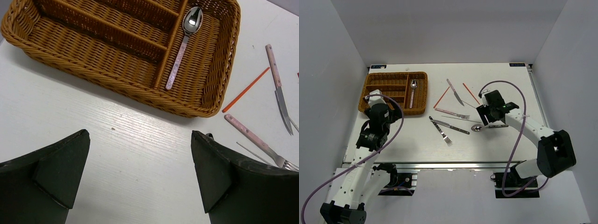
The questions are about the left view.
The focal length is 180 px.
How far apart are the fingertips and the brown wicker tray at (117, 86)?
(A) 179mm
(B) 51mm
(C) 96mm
A
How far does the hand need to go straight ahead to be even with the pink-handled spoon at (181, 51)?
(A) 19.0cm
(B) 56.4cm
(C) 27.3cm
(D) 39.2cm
C
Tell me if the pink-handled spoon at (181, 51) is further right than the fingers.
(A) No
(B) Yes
B
